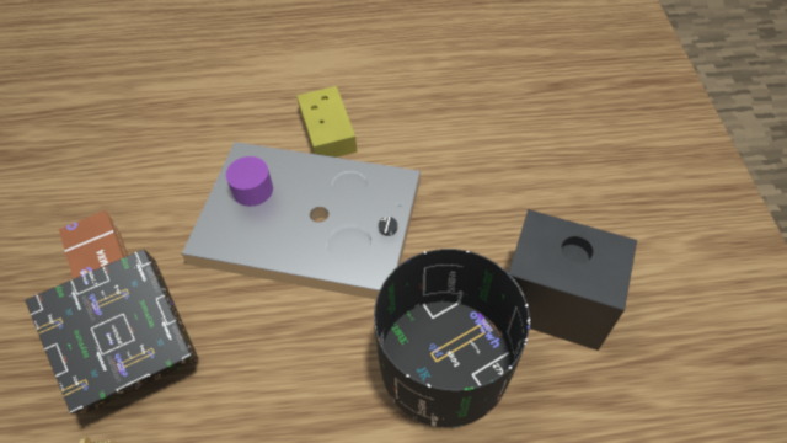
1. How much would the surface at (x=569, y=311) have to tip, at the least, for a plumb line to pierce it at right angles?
90 degrees.
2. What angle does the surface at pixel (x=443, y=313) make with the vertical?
90 degrees.
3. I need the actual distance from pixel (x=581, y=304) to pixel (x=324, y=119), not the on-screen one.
13 inches.
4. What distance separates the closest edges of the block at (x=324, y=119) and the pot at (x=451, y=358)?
8 inches.
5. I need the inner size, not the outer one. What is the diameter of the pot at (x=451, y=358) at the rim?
4 inches.
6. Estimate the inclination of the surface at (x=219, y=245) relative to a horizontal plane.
0 degrees.
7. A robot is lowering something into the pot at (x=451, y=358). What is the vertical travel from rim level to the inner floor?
3 inches.
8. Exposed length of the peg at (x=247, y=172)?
1 inch.
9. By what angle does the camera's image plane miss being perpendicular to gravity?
34 degrees.
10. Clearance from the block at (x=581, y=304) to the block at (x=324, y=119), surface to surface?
8 inches.
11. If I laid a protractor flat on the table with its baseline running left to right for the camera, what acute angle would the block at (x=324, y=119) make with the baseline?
72 degrees.
